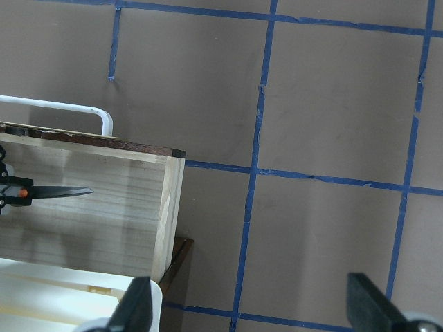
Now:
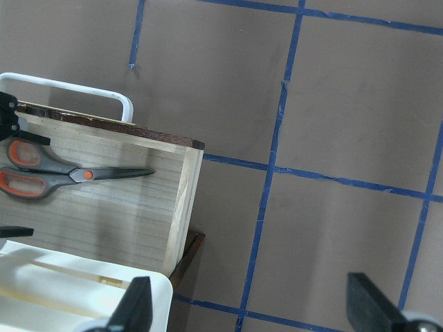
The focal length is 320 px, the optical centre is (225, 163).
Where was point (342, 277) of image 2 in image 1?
[330, 272]
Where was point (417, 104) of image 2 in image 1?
[389, 100]
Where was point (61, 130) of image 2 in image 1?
[42, 147]
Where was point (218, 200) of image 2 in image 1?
[204, 205]
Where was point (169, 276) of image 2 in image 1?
[158, 283]
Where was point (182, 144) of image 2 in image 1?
[162, 154]
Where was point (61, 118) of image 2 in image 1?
[42, 136]
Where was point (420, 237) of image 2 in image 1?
[401, 228]
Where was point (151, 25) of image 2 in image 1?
[128, 38]
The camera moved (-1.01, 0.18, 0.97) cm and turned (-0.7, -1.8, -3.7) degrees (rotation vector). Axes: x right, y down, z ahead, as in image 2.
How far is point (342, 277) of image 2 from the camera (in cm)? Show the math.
Match in image 1: (330, 272)
Lens distortion: small
Without the rotation = (330, 272) rotated by (0.7, 1.8, 3.7) degrees = (334, 276)
Shift in x = 334 − 342 = -8 px, too small to triangulate
Estimated depth ≈ 50.0 cm
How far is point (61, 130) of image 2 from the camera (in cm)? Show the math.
Match in image 1: (42, 147)
Lens distortion: small
Without the rotation = (42, 147) rotated by (0.7, 1.8, 3.7) degrees = (56, 132)
Shift in x = 56 − 61 = -5 px, too small to triangulate
Estimated depth ≈ 39.8 cm
